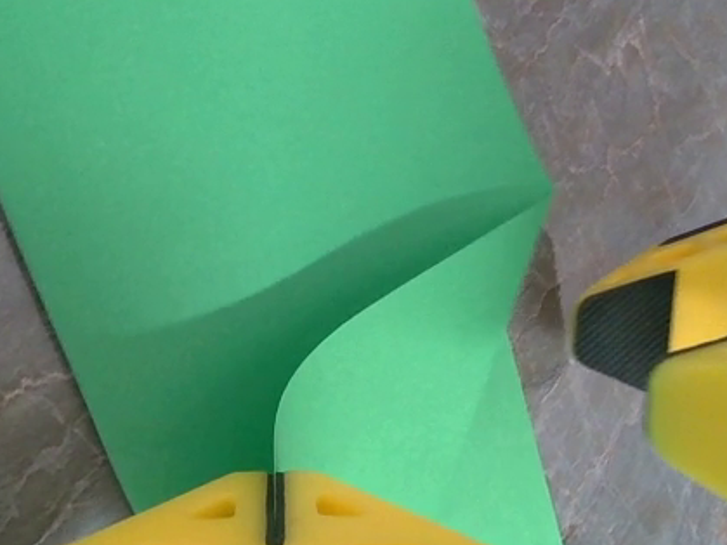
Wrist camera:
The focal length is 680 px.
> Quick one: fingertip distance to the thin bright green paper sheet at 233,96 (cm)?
6.5
